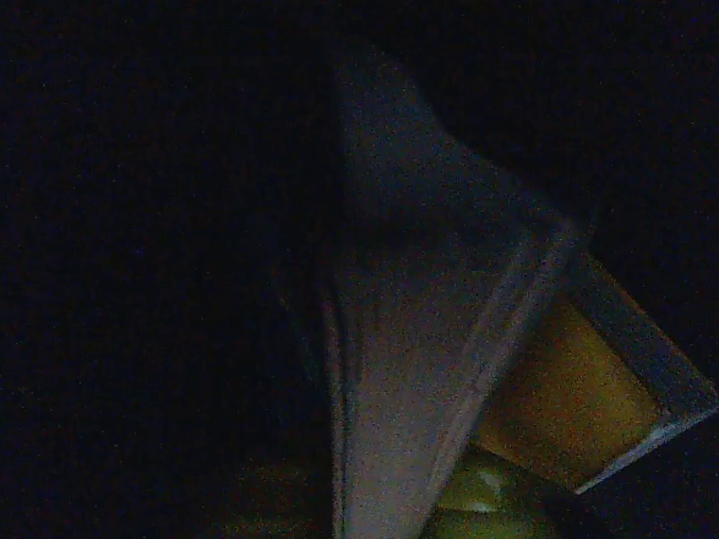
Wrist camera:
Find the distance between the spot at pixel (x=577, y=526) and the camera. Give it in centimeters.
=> 5.8 cm.
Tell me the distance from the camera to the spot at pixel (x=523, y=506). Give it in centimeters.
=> 6.2 cm.
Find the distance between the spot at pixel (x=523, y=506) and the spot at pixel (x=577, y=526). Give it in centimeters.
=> 0.7 cm.
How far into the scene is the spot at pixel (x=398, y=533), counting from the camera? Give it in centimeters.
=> 5.6 cm.
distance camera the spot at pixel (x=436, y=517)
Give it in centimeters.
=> 5.9 cm.
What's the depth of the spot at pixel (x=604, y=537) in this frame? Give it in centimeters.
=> 5.5 cm.
